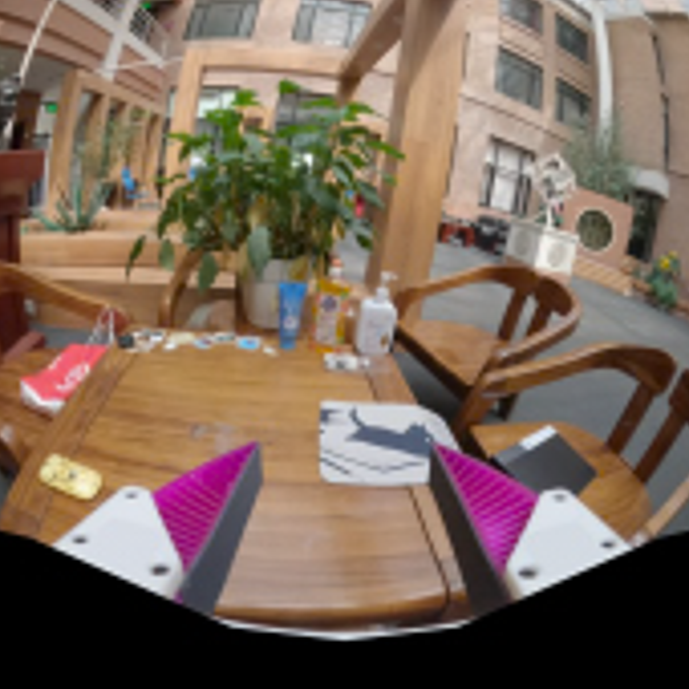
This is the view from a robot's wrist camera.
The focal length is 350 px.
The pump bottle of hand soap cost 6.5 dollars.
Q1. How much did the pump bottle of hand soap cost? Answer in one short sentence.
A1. It cost 6.5 dollars.

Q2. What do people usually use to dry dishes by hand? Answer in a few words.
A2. A tea towel

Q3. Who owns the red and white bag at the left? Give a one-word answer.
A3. Unknown

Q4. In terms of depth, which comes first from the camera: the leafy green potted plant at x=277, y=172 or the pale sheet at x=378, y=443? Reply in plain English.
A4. Closer: the pale sheet

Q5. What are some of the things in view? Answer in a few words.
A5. Table, chairs, plant, bottles, mat

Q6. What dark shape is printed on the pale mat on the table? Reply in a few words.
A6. A cat-like figure

